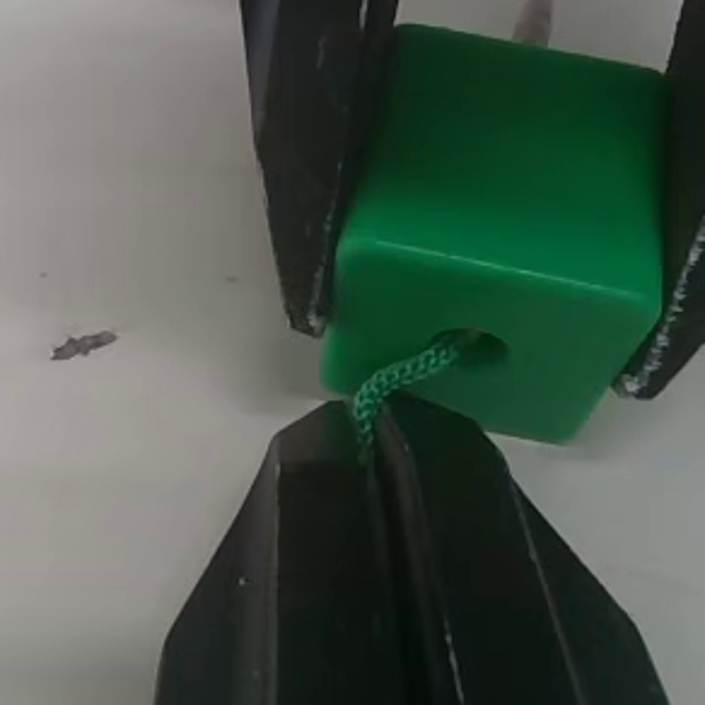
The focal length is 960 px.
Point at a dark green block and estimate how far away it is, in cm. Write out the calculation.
Location: (503, 235)
Endpoints: (349, 206), (662, 268)
Apparent size = √((662 − 349)² + (268 − 206)²) = 319 px
True size ≈ 2.6 cm
Depth = focal length × true size ÷ apparent size = 960 × 2.6 ÷ 319 = 7.8 cm
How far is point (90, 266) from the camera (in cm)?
11.7
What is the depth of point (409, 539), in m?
0.070
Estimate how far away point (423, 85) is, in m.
0.088
